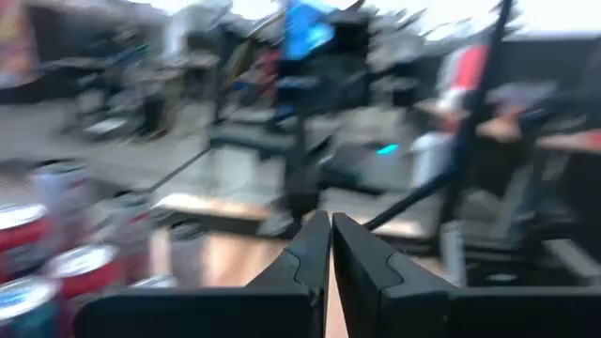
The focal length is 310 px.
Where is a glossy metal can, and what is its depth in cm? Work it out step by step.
Location: (186, 231)
Endpoints: (171, 254), (199, 254)
Size in the image = 199 - 171 = 28 px
True size: about 3.6 cm
Distance from the camera = focal length * true size / size in the image = 310 * 3.6 / 28 = 39.9 cm
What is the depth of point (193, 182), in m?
3.04
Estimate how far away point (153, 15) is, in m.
4.53
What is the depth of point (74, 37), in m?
3.99
